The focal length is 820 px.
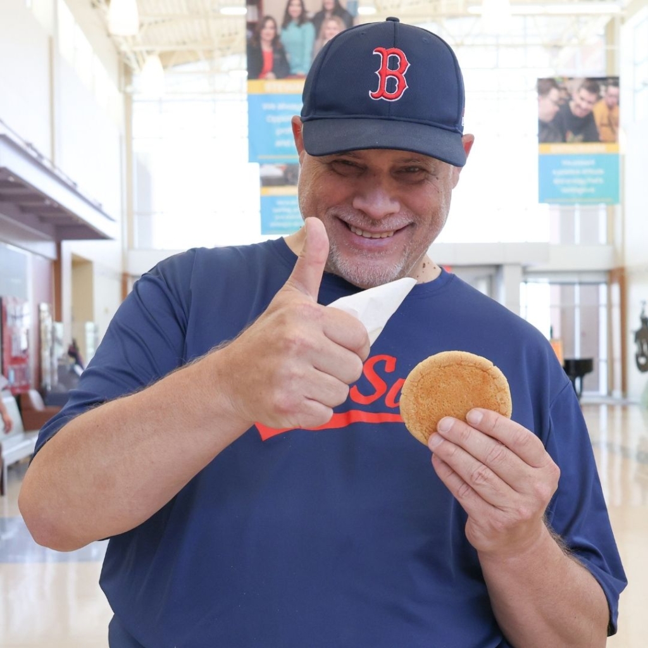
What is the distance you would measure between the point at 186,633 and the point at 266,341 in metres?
0.57

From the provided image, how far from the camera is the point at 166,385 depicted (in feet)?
3.99

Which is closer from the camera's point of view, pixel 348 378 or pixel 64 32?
pixel 348 378

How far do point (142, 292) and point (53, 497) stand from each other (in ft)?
1.49

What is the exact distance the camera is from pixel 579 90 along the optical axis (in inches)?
562

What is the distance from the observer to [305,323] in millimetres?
1114

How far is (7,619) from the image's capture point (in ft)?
16.2

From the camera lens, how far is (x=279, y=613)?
1.37m

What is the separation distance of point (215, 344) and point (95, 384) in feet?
0.79

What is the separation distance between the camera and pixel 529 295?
80.8ft

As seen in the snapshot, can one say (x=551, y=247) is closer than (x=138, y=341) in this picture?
No

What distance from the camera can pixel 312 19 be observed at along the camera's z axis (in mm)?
9516

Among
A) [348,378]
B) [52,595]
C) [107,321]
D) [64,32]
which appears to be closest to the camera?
[348,378]

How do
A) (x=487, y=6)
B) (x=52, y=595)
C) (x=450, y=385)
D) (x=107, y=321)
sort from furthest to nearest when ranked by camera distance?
(x=107, y=321)
(x=487, y=6)
(x=52, y=595)
(x=450, y=385)

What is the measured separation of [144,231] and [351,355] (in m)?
23.7

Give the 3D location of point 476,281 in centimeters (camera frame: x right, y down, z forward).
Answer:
(458, -128, 2459)

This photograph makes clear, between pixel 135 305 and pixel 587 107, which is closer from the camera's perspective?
pixel 135 305

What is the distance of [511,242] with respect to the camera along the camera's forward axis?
76.9 ft

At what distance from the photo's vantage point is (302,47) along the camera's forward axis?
9.95 meters

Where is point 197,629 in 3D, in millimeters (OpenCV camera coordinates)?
(-211, 511, 1373)

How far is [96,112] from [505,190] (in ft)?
37.8

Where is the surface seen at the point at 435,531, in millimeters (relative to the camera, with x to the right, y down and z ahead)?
(202, 374, 1483)

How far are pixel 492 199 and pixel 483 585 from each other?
2310cm
